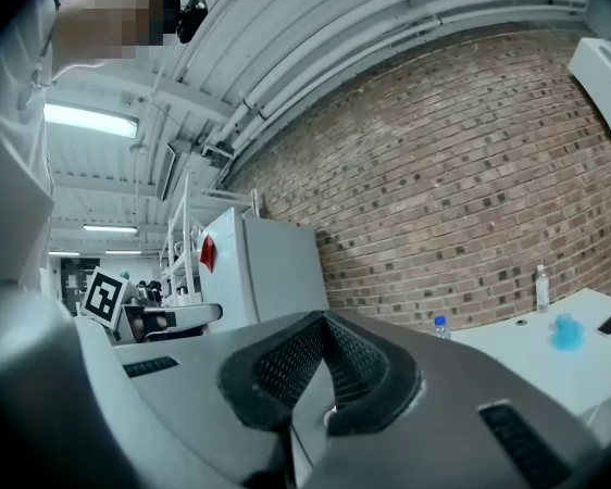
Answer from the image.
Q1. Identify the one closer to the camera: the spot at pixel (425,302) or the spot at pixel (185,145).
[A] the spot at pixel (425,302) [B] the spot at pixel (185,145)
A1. A

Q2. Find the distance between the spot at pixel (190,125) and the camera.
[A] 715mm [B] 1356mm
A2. B

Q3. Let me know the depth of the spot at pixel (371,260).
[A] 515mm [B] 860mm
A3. B

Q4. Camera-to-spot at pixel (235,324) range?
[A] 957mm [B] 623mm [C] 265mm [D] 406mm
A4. B

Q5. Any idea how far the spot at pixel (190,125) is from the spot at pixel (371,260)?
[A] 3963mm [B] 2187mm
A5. B

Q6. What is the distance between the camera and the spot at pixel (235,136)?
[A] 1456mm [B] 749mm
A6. A

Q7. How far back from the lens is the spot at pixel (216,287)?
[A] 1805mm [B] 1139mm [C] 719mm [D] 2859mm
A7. C

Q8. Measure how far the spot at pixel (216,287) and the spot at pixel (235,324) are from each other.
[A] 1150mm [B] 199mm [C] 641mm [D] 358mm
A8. B

